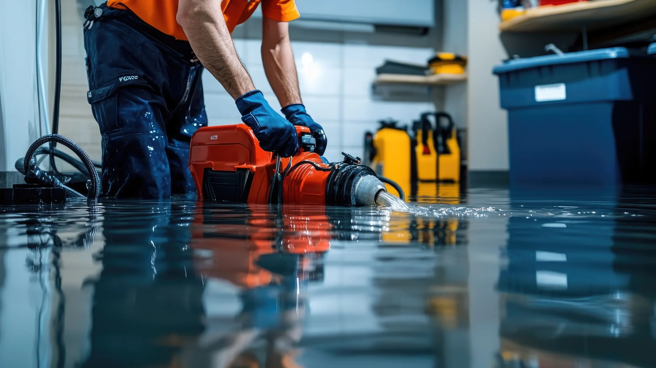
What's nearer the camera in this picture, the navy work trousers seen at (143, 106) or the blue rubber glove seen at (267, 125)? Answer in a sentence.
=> Comparing the navy work trousers seen at (143, 106) with the blue rubber glove seen at (267, 125), the nearer to the camera is the blue rubber glove.
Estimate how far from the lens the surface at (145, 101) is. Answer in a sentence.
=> From the lens, the surface at (145, 101) is about 2.32 meters away.
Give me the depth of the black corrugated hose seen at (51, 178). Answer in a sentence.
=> In camera coordinates, the black corrugated hose seen at (51, 178) has a depth of 2.14 meters.
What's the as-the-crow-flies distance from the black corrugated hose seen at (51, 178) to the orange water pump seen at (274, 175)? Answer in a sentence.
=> Measured point to point, the black corrugated hose seen at (51, 178) and the orange water pump seen at (274, 175) are 0.64 meters apart.
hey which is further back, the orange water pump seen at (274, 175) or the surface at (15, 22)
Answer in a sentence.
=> Of the orange water pump seen at (274, 175) and the surface at (15, 22), the more remote from the camera is the surface at (15, 22).
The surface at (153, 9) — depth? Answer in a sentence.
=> Looking through the camera, the surface at (153, 9) is about 2.27 meters away.
